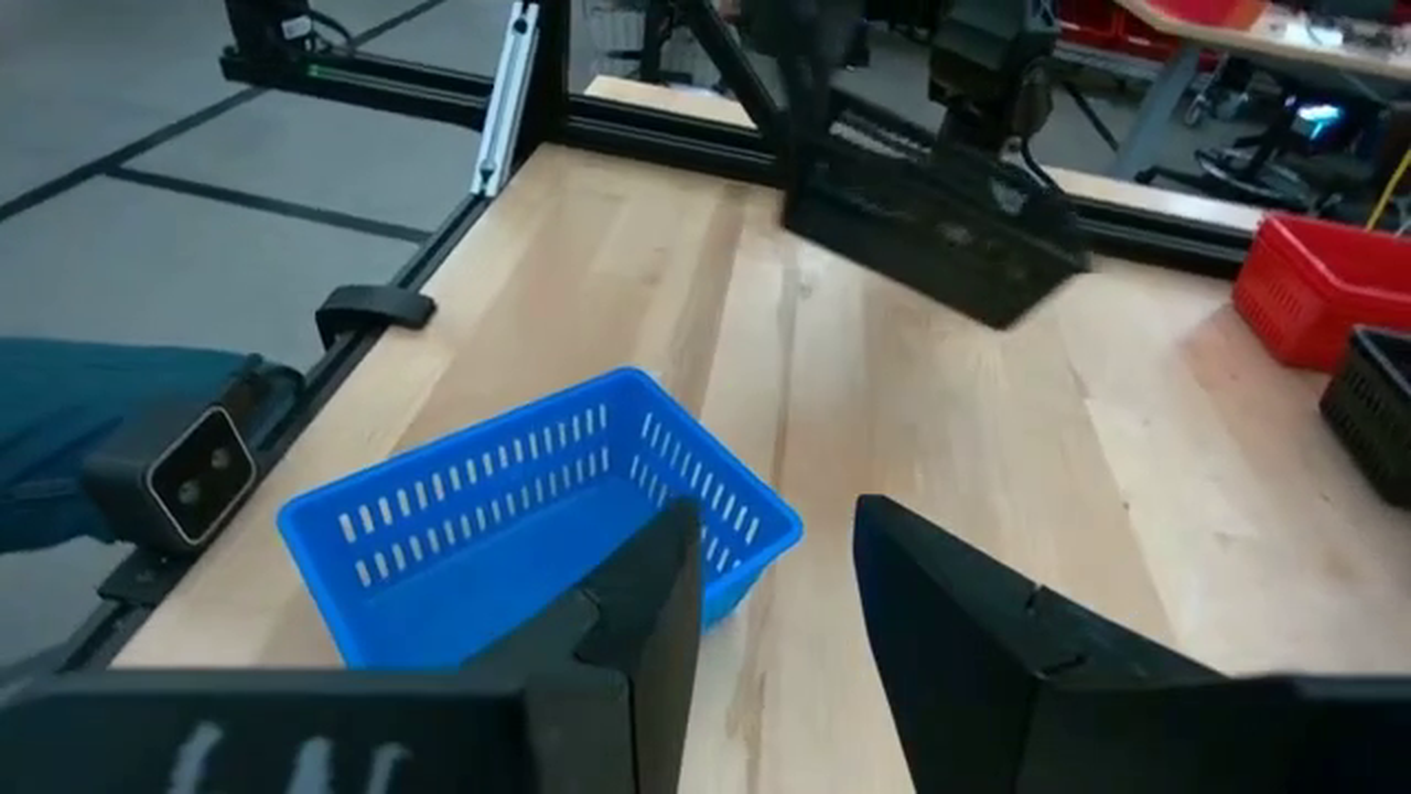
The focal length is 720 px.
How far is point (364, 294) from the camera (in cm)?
40.9
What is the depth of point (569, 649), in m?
0.060
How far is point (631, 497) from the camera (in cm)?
33.4
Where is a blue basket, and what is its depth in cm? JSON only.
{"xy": [444, 541], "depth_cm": 29.0}
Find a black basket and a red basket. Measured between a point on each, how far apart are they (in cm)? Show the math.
Black basket: at (1363, 404), depth ≈ 42.5 cm
Red basket: at (1326, 276), depth ≈ 47.2 cm
Gap across the image ≈ 8.7 cm
Depth gap = 47.2 − 42.5 = 4.7 cm
Distance = √(gap across the image² + depth gap²) = √(8.7² + 4.7²) = 9.9 cm
